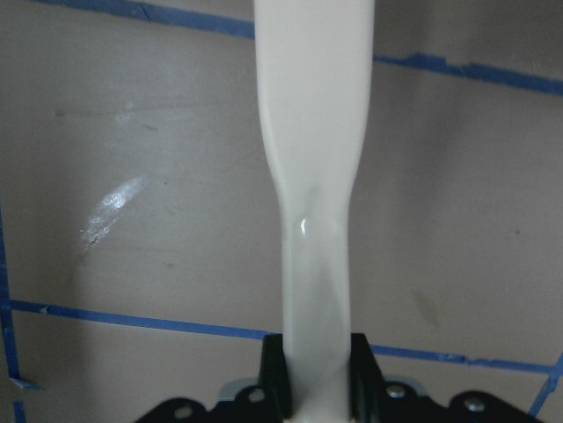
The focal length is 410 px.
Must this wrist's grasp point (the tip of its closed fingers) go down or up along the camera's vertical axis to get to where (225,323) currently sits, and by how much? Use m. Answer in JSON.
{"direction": "down", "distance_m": 0.036}

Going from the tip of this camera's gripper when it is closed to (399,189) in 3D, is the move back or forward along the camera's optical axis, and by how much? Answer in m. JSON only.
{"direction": "forward", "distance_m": 0.142}

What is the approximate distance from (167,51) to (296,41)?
157 mm

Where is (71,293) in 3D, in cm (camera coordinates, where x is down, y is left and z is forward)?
(6.5, 17.0, 32.8)

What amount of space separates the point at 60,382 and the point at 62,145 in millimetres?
216

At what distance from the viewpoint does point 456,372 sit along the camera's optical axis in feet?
1.203

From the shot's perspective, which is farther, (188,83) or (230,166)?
(230,166)

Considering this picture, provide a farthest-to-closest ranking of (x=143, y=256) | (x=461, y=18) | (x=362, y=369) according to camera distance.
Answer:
(x=143, y=256) → (x=461, y=18) → (x=362, y=369)

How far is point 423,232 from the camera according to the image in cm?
31.5

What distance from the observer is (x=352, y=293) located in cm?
33.4

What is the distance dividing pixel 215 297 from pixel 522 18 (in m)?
0.294

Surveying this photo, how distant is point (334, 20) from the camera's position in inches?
5.23

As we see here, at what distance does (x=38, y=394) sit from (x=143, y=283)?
0.520 ft

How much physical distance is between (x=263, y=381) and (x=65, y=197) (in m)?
0.241

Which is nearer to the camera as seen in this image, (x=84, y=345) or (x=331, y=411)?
(x=331, y=411)

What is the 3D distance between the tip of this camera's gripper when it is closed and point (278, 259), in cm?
16.2

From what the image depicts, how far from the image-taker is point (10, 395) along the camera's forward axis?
1.200 ft

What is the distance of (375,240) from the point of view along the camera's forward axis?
1.039 feet

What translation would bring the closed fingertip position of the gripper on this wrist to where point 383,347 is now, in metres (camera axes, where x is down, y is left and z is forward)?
(0.060, -0.075, 0.195)

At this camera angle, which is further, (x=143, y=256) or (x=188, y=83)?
(x=143, y=256)

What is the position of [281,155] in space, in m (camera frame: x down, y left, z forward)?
(-0.020, 0.001, 0.144)

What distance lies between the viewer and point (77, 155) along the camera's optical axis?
0.942 feet

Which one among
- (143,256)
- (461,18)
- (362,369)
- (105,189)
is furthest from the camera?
(143,256)

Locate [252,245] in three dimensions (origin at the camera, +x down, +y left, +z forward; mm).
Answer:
(26, 23, 316)

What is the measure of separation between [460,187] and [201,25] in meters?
0.212

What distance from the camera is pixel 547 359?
0.364m

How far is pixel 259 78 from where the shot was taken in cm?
14.6
